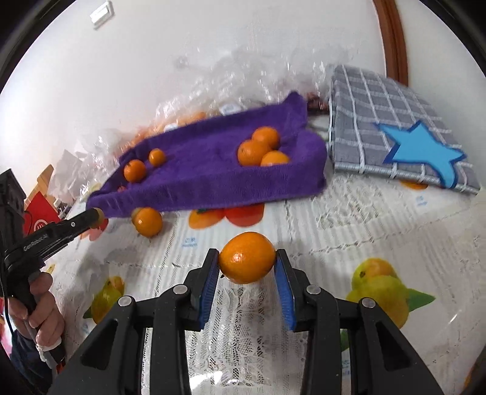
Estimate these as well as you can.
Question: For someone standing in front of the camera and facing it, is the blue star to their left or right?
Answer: left

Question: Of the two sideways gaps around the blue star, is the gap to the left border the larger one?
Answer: yes

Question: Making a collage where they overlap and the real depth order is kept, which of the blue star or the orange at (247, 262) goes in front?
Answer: the orange

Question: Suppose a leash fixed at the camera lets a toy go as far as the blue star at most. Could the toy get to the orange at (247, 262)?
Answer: yes

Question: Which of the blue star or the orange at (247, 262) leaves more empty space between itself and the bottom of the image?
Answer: the blue star

